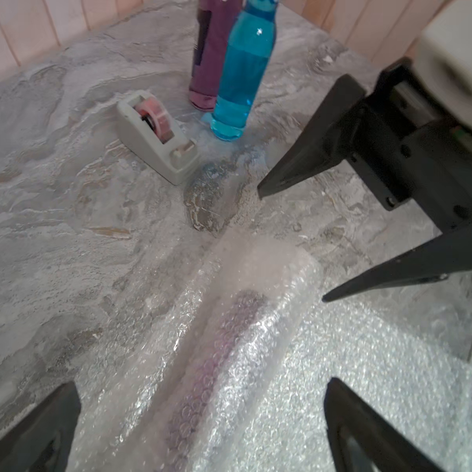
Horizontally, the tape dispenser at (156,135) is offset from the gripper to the left.
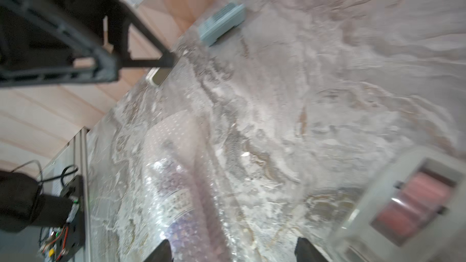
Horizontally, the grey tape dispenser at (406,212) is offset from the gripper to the right.
